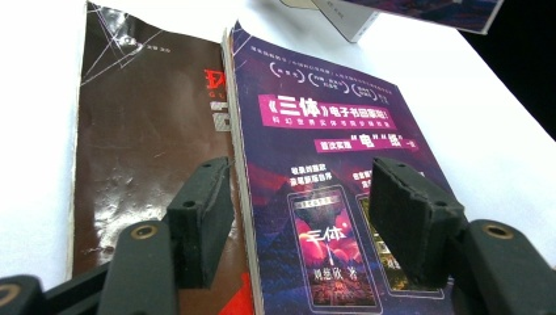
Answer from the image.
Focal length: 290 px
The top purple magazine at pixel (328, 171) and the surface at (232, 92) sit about 77 mm from each other.
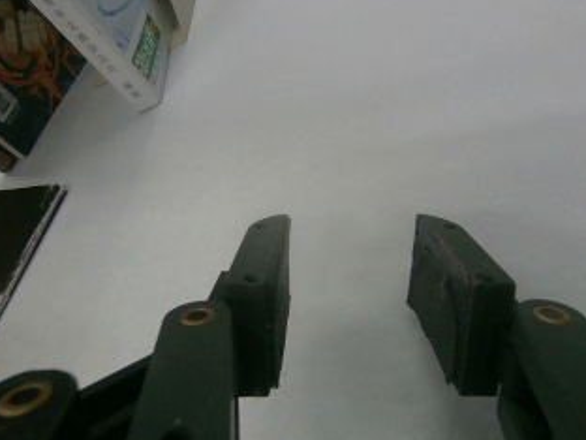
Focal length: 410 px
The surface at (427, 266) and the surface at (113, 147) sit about 210 mm from each other.
